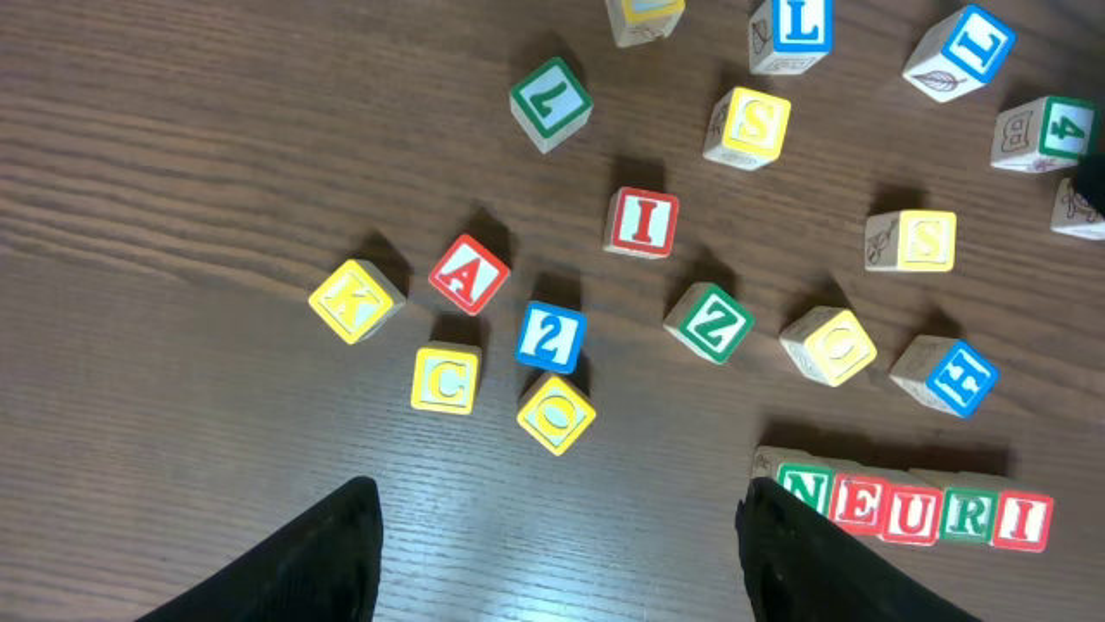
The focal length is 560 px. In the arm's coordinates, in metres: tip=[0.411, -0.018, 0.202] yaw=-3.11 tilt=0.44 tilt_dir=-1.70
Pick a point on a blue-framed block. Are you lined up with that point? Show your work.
Blue-framed block: at (539, 361)
Going straight down, the gripper lands at: (524, 365)
Gap right in the picture ≈ 0.007 m
Gap up in the picture ≈ 0.006 m
Picture right, in the arm's axes = (cos(yaw), sin(yaw)) = (cos(-3.11), sin(-3.11)) = (-1.000, -0.032)
Picture up, in the arm's axes = (-sin(yaw), cos(yaw)) = (0.032, -1.000)
Move = gap right × picture right + gap up × picture up = 0.007 × (-1.000, -0.032) + 0.006 × (0.032, -1.000) = (-0.007, -0.006) m
New position = tip + move = (0.411, -0.018) + (-0.007, -0.006) = (0.404, -0.024) m
Distance to move = √((-0.007)² + (-0.006)²) = 0.009 m
Lined up (within 0.02 m)? 0.009 < 0.02, so yes
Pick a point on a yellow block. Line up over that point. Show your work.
Yellow block: at (558, 412)
Going straight down, the gripper lands at: (524, 365)
Gap right in the picture ≈ 0.016 m
Gap up in the picture ≈ -0.019 m
Picture right, in the arm's axes = (cos(yaw), sin(yaw)) = (cos(-3.11), sin(-3.11)) = (-1.000, -0.032)
Picture up, in the arm's axes = (-sin(yaw), cos(yaw)) = (0.032, -1.000)
Move = gap right × picture right + gap up × picture up = 0.016 × (-1.000, -0.032) + (-0.019) × (0.032, -1.000) = (-0.017, 0.018) m
New position = tip + move = (0.411, -0.018) + (-0.017, 0.018) = (0.394, 0.000) m
Distance to move = √((-0.017)² + 0.018²) = 0.025 m
Lined up already (within 0.02 m)? 0.025 ≥ 0.02, so no
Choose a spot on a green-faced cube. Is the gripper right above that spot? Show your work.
Green-faced cube: at (549, 101)
Going straight down, the gripper lands at: (524, 365)
Gap right in the picture ≈ 0.010 m
Gap up in the picture ≈ 0.131 m
Picture right, in the arm's axes = (cos(yaw), sin(yaw)) = (cos(-3.11), sin(-3.11)) = (-1.000, -0.032)
Picture up, in the arm's axes = (-sin(yaw), cos(yaw)) = (0.032, -1.000)
Move = gap right × picture right + gap up × picture up = 0.010 × (-1.000, -0.032) + 0.131 × (0.032, -1.000) = (-0.006, -0.131) m
New position = tip + move = (0.411, -0.018) + (-0.006, -0.131) = (0.405, -0.149) m
Distance to move = √((-0.006)² + (-0.131)²) = 0.131 m
Lined up (within 0.02 m)? 0.131 ≥ 0.02, so no
